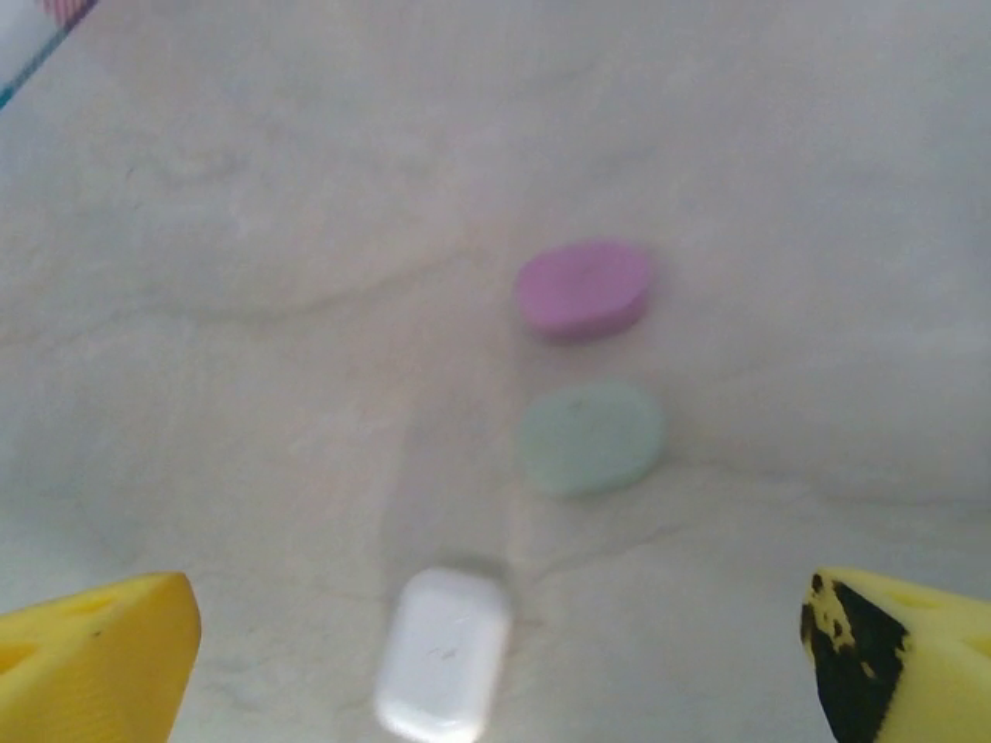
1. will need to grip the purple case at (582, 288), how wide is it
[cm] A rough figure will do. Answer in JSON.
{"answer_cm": 6}
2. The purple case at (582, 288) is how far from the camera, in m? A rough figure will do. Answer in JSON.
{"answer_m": 0.26}
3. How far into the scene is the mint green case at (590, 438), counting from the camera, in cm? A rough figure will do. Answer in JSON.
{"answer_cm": 23}
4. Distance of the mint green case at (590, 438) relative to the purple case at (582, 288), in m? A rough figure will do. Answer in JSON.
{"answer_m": 0.07}
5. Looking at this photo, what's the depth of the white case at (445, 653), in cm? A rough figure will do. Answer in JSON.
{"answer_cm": 22}
